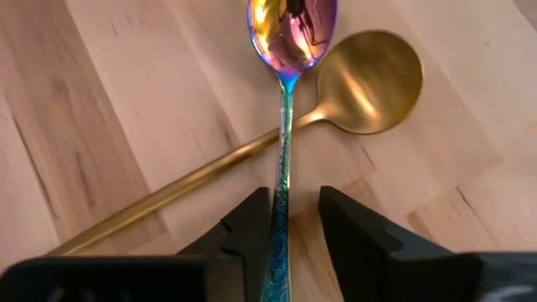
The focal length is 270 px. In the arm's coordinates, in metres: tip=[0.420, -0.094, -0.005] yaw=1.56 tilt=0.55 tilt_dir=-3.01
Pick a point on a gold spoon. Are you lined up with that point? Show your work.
Gold spoon: at (361, 84)
Going straight down, the gripper lands at: (300, 198)
Gap right in the image ≈ 0.024 m
Gap up in the image ≈ 0.041 m
Image right, in the arm's axes = (cos(yaw), sin(yaw)) = (cos(1.56), sin(1.56)) = (0.011, 1.000)
Image up, in the arm's axes = (-sin(yaw), cos(yaw)) = (-1.000, 0.011)
Move = gap right × image right + gap up × image up = 0.024 × (0.011, 1.000) + 0.041 × (-1.000, 0.011) = (-0.041, 0.024) m
New position = tip + move = (0.420, -0.094) + (-0.041, 0.024) = (0.379, -0.070) m
Distance to move = √((-0.041)² + 0.024²) = 0.048 m
Lined up (within 0.02 m)? 0.048 ≥ 0.02, so no
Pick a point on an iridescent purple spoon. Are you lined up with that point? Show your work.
Iridescent purple spoon: at (287, 101)
Going straight down, the gripper lands at: (300, 198)
Gap right in the image ≈ -0.004 m
Gap up in the image ≈ 0.038 m
Image right, in the arm's axes = (cos(yaw), sin(yaw)) = (cos(1.56), sin(1.56)) = (0.011, 1.000)
Image up, in the arm's axes = (-sin(yaw), cos(yaw)) = (-1.000, 0.011)
Move = gap right × image right + gap up × image up = -0.004 × (0.011, 1.000) + 0.038 × (-1.000, 0.011) = (-0.038, -0.004) m
New position = tip + move = (0.420, -0.094) + (-0.038, -0.004) = (0.382, -0.098) m
Distance to move = √((-0.038)² + (-0.004)²) = 0.038 m
Lined up (within 0.02 m)? 0.038 ≥ 0.02, so no
